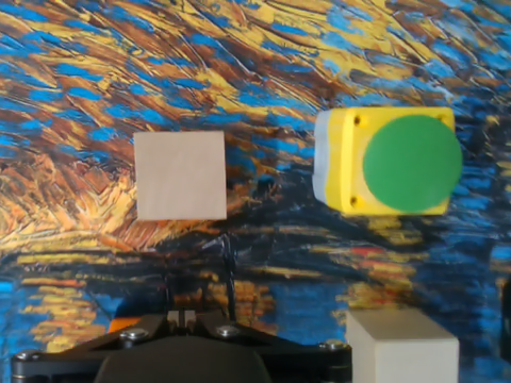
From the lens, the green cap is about twenty-nine centimetres away.
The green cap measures six centimetres across.
